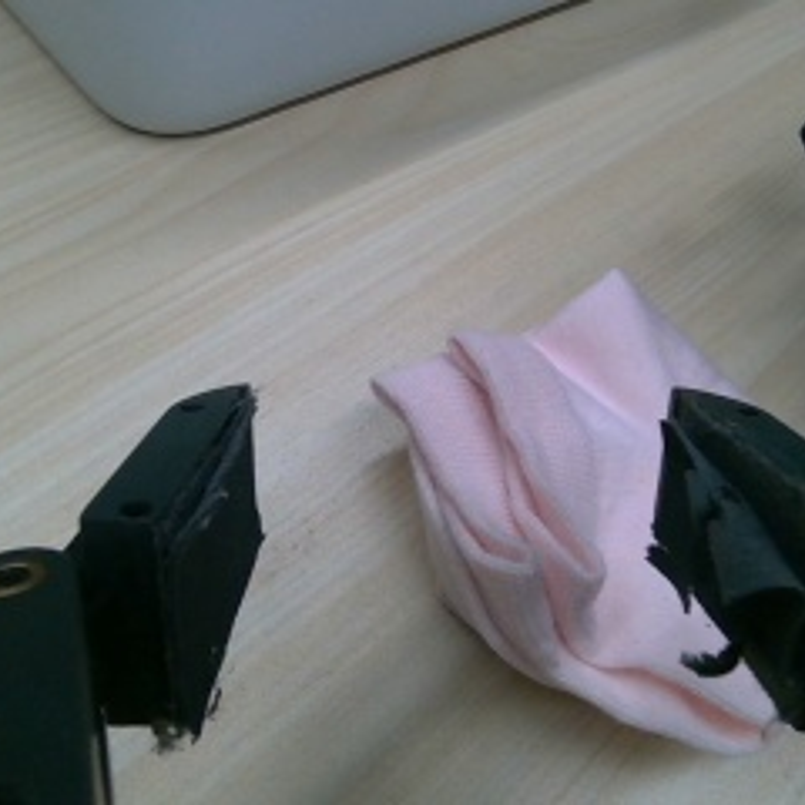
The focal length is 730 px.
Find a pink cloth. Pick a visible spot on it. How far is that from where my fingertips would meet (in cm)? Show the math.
Where the fingertips would meet: pixel (458, 451), depth: about 11.4 cm
Pink cloth: pixel (531, 410), depth: about 14.3 cm
Forward = object depth - fingertip depth = 14.3 - 11.4 = 2.9 cm
Right of the fingertips: about 1.7 cm
Down from the fingertips: about -0.6 cm
Total distance = sqrt(forward^2 + right^2 + down^2) = sqrt(2.9^2 + 1.7^2 + (-0.6)^2) = 3.4 cm
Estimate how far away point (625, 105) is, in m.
0.264
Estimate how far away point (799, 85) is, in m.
0.286
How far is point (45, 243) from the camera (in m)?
0.197
